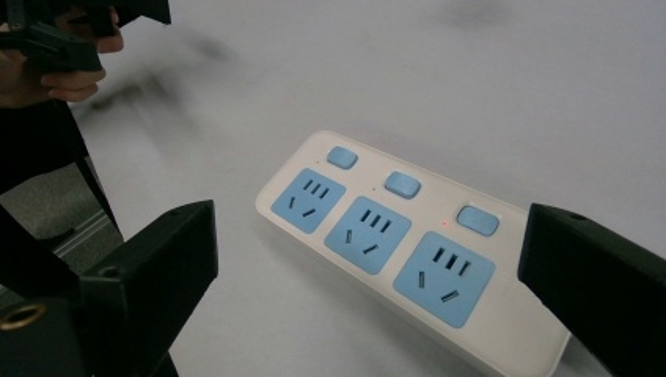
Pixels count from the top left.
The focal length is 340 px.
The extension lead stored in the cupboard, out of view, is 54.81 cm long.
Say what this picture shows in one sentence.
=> A power strip with three sockets and three switches lies on a pale surface between two black gripper jaws, with someone's hand holding a dark device at the upper left.
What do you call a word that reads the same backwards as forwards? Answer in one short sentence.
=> It is called a palindrome.
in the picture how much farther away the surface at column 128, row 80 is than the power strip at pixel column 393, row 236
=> 9.4 inches farther.
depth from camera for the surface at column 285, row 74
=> Maybe 12.6 inches.
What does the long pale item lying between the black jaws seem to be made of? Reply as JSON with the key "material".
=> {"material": "plastic"}
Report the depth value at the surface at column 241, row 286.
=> I'd estimate 8.3 inches.
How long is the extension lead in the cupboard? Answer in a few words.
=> 54.81 cm
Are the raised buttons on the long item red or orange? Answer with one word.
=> Blue
